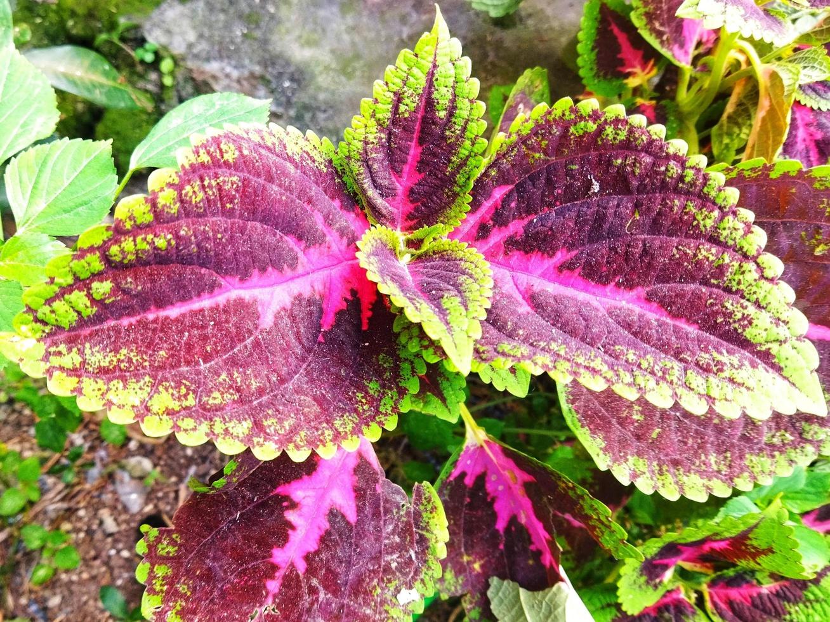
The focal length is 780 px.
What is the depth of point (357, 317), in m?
0.197
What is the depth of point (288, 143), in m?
0.191
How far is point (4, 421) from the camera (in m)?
0.328
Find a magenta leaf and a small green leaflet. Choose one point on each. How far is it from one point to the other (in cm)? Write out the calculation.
Magenta leaf: at (296, 544), depth ≈ 21.7 cm
Small green leaflet: at (194, 124), depth ≈ 24.6 cm
Offset in the image plane ≈ 12.8 cm
Depth offset = 24.6 − 21.7 = 2.9 cm
Distance = √(offset in the image plane² + depth offset²) = √(12.8² + 2.9²) = 13.1 cm
